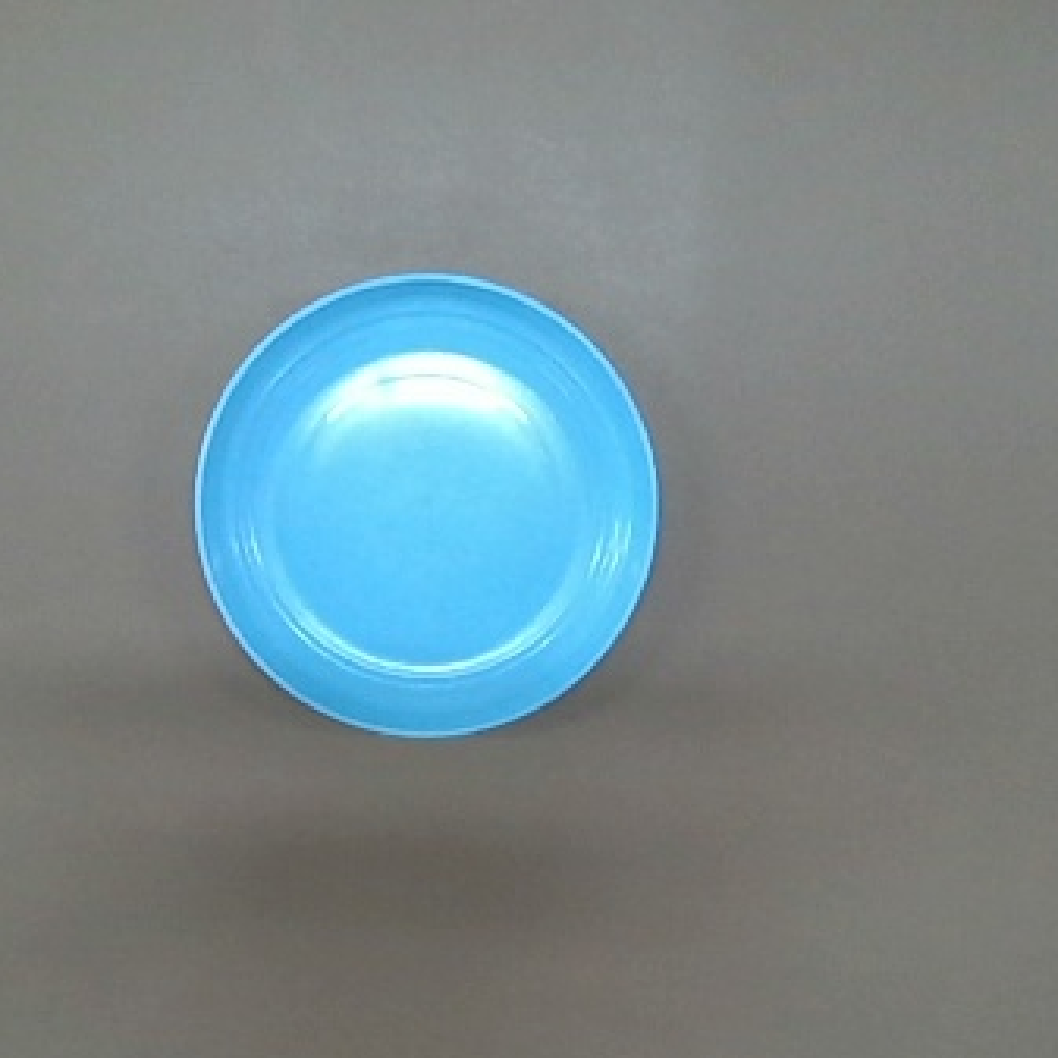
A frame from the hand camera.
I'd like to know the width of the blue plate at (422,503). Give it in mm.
197 mm wide.
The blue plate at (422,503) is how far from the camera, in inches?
Looks like 20.9 in.
